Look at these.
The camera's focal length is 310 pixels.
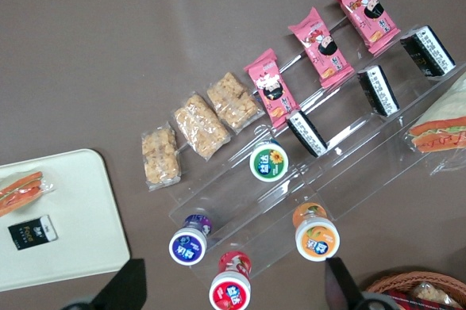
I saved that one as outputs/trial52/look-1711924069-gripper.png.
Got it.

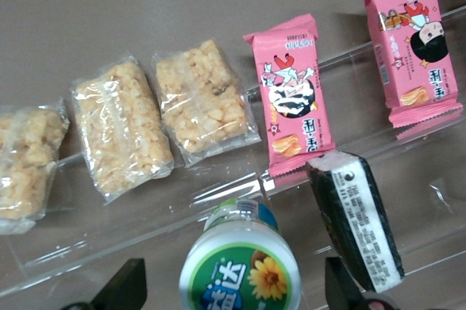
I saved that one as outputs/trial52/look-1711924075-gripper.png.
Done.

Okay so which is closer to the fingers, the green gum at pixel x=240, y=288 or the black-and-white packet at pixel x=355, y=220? green gum
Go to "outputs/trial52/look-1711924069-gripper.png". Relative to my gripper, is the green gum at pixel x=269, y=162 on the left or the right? right
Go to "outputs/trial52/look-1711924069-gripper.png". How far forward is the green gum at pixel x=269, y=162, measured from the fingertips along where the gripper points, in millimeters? 283
